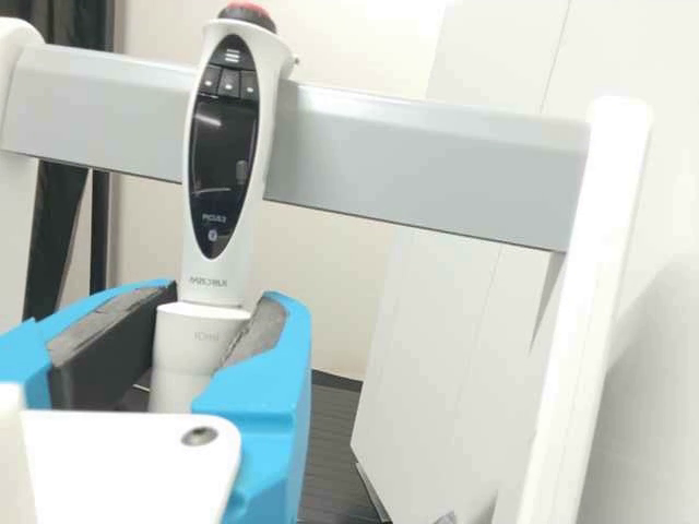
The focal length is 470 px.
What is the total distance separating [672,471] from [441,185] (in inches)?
6.81

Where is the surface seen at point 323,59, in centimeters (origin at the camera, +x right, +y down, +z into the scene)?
(-6.8, -45.8, 108.0)

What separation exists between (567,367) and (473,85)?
269 mm

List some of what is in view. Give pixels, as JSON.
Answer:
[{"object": "pipette", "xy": [224, 164]}]

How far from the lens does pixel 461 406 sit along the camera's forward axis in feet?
1.168

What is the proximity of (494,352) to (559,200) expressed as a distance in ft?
0.547

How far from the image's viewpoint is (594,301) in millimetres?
178

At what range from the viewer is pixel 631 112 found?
17.9 centimetres

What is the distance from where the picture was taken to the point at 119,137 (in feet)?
0.701

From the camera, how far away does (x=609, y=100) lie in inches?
7.22

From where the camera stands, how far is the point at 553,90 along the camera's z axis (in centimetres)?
30.0

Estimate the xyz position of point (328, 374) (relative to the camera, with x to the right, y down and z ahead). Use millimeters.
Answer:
(-65, 287, 1203)

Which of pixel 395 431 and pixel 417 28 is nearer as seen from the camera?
pixel 395 431

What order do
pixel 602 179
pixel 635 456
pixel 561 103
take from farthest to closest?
pixel 561 103
pixel 635 456
pixel 602 179

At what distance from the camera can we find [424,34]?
1.048 metres

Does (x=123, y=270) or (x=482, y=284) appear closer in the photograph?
(x=482, y=284)

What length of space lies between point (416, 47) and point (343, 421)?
2.663 ft

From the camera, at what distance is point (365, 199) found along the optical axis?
196 mm
